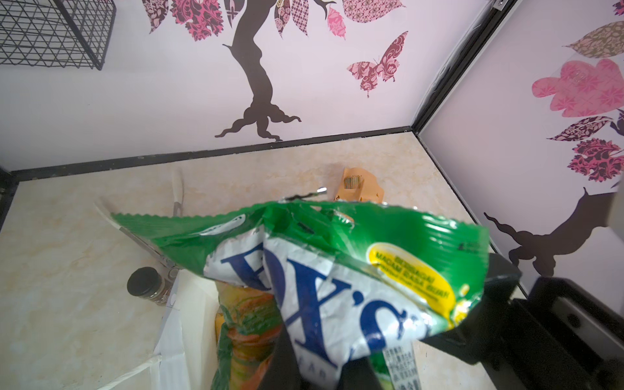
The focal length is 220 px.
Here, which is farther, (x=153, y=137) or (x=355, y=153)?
(x=355, y=153)

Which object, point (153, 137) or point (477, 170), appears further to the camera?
point (477, 170)

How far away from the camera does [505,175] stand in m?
0.617

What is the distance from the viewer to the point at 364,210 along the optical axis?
0.070 metres

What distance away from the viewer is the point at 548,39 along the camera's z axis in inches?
19.01

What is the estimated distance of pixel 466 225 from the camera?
0.070m

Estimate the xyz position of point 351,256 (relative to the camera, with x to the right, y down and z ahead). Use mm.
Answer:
(13, 18, 70)

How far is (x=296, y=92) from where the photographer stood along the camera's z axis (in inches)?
23.57

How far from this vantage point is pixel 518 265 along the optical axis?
2.071ft

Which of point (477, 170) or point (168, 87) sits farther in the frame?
point (477, 170)

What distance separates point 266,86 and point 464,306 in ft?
1.952

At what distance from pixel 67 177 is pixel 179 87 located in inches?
13.05

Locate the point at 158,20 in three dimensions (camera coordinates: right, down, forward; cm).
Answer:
(-27.7, -29.4, 38.4)

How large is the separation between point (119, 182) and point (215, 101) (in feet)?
0.962

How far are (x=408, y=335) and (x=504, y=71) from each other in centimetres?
79.5

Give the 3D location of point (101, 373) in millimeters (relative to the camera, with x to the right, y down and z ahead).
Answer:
(-343, 272, 374)

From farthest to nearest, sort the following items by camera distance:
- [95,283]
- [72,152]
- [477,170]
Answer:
[477,170] > [72,152] > [95,283]

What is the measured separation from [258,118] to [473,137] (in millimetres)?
676

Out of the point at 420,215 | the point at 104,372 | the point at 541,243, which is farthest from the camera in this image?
the point at 541,243

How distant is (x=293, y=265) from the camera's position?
6.7cm

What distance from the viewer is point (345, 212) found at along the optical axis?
0.071 meters

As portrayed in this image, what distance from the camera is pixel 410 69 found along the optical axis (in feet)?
2.177

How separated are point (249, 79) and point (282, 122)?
0.159 meters
